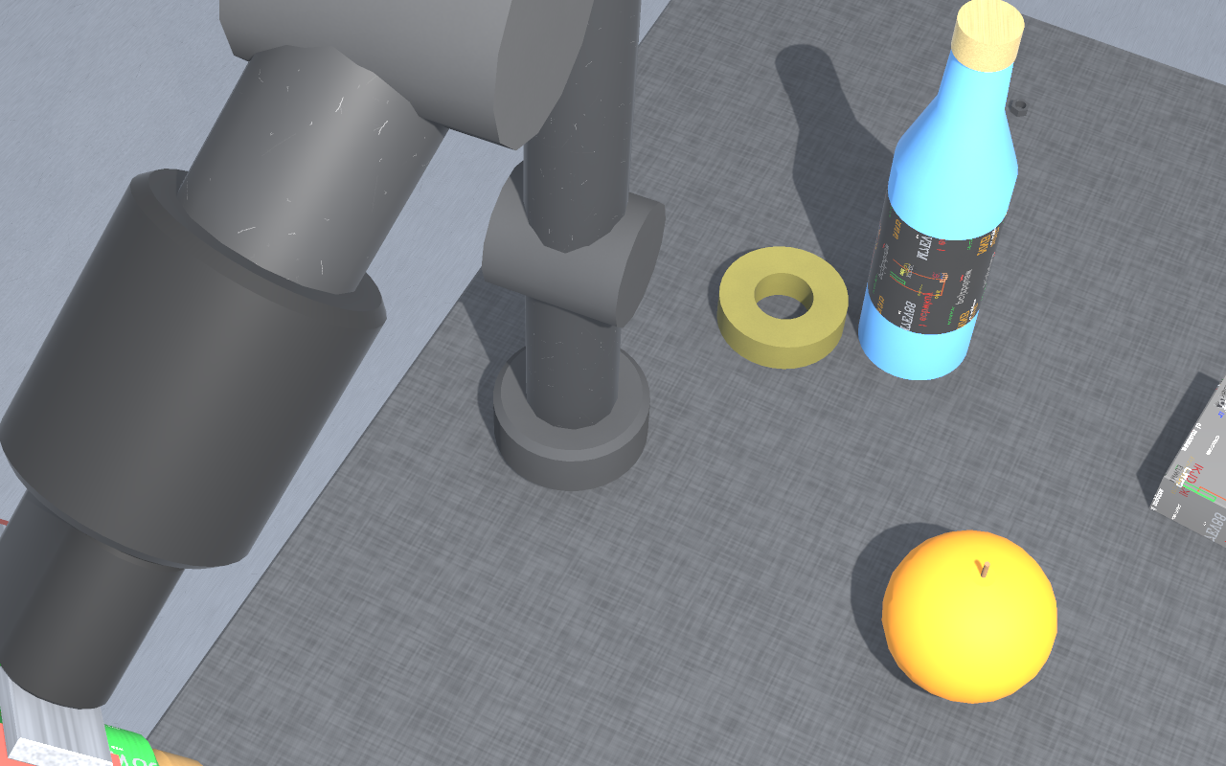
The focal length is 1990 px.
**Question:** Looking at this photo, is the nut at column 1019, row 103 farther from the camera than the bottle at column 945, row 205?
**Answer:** Yes.

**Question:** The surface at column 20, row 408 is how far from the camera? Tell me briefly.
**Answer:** Approximately 46 centimeters.

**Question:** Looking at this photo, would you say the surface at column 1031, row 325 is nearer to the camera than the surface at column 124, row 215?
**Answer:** No.

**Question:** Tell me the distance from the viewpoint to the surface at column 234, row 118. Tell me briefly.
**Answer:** 44 centimeters from the camera.

